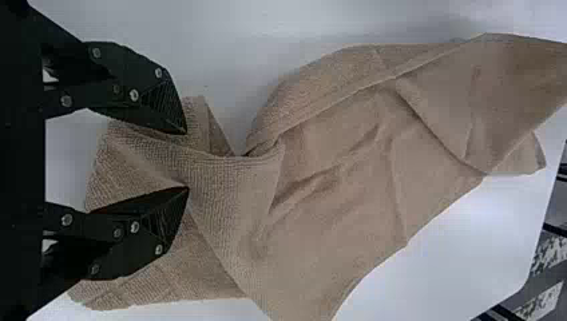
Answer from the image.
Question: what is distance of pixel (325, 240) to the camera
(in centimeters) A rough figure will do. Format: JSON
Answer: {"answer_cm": 33}

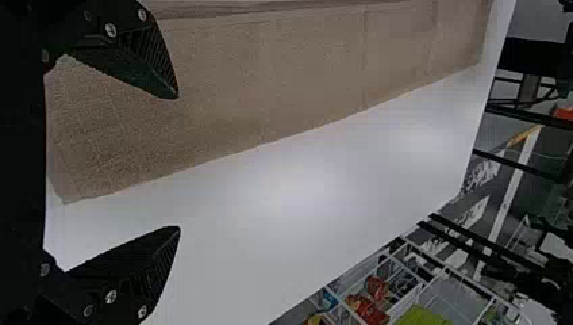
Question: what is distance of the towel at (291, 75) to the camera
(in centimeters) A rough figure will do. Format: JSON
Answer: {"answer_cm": 38}

